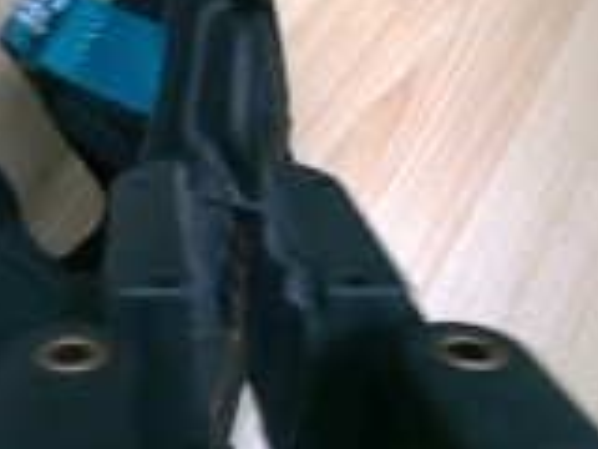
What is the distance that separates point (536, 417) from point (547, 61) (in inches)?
9.55

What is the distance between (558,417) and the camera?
0.237 feet

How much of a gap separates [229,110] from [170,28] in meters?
0.025

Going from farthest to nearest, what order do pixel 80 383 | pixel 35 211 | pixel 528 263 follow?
1. pixel 528 263
2. pixel 35 211
3. pixel 80 383

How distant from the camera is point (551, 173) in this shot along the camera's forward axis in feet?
0.917

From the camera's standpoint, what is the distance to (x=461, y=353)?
0.083 meters

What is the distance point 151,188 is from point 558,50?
224 mm

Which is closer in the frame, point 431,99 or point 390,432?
point 390,432

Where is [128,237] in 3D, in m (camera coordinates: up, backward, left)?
(-0.002, -0.095, 0.020)

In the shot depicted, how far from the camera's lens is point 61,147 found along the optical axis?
22.0cm

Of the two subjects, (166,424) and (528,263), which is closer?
(166,424)

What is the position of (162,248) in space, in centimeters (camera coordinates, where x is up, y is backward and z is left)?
(-0.3, -9.3, 1.6)

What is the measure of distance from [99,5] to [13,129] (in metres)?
0.062

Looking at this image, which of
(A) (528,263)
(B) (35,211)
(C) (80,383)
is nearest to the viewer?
(C) (80,383)

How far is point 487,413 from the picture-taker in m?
0.072

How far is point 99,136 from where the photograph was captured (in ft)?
0.576

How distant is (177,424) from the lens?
8.3cm

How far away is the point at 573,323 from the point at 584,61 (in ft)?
0.312

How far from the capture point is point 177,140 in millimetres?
144

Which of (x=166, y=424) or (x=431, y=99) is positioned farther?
(x=431, y=99)

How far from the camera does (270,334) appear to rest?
0.098 m

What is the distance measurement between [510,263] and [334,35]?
0.294 ft

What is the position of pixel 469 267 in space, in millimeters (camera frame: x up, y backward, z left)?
(-13, -257, -50)
